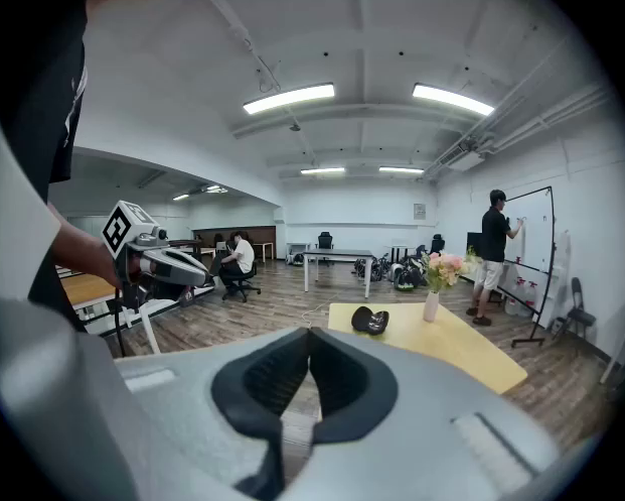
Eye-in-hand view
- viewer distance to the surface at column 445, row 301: 210 centimetres
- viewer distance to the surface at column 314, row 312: 205 centimetres
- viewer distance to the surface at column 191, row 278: 19 centimetres
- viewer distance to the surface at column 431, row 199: 456 centimetres
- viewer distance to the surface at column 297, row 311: 208 centimetres
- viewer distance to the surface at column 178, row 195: 496 centimetres
